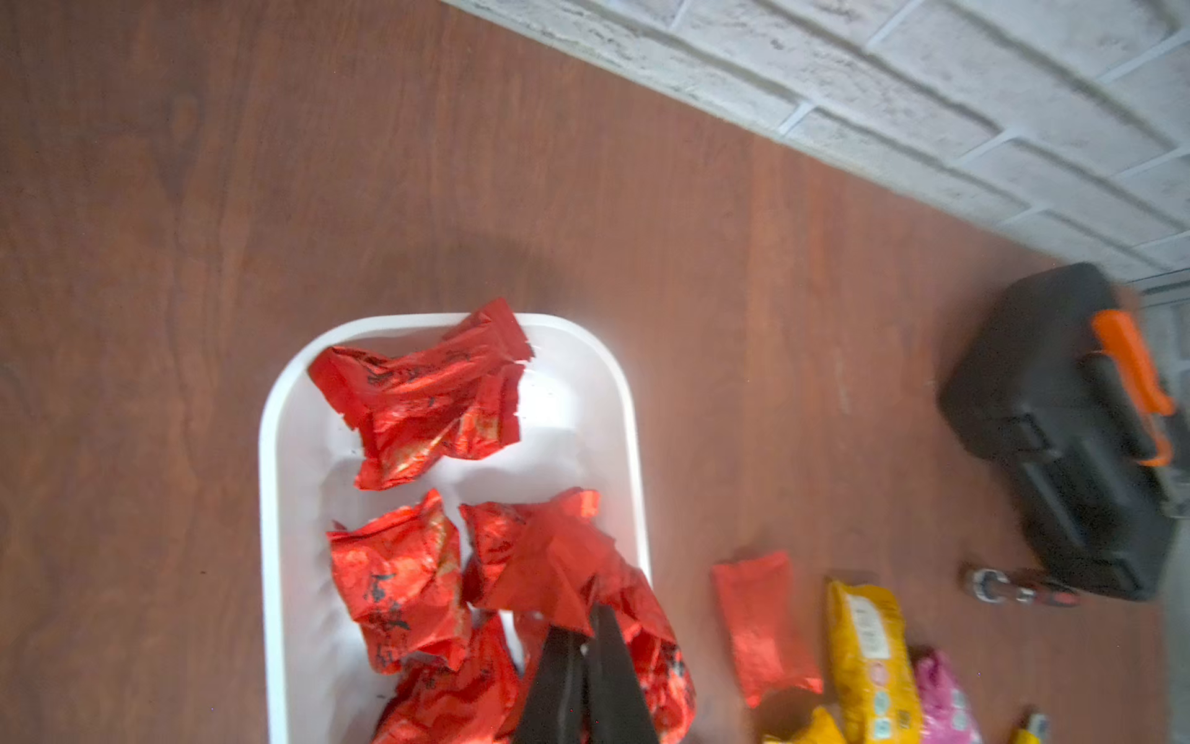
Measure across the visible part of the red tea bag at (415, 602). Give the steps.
Physical span ≈ 7.0 cm
Endpoints: (380, 517), (437, 655)
Span in pixels = √((437 - 380)² + (655 - 517)²) = 149 px
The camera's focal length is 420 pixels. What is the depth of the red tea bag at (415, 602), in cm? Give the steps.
Distance = focal length · physical span / span in pixels = 420 · 7.0 / 149 = 19.7 cm
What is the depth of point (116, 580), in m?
0.201
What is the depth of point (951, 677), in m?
0.326
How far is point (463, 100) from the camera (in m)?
0.279
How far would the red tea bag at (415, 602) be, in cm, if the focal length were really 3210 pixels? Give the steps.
Distance = focal length · physical span / span in pixels = 3210 · 7.0 / 149 = 150.8 cm
